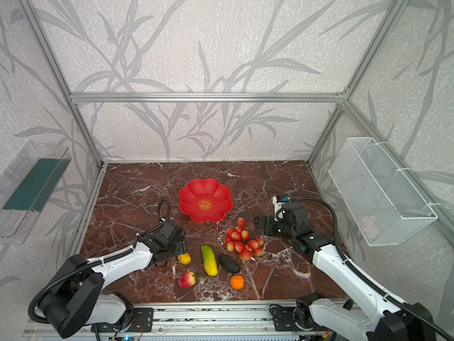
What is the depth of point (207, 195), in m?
1.098
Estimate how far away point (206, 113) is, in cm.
105.5
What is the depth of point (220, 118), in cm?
107.5
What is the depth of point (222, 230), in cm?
97.5
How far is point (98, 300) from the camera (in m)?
0.532
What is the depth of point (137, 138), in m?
1.160
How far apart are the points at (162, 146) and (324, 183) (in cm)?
89.1
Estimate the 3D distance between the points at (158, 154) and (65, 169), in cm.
54.5
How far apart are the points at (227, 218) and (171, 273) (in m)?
0.344
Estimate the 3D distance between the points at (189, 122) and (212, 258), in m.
0.639
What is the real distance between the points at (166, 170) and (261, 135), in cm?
53.9
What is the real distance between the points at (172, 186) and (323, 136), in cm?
80.4
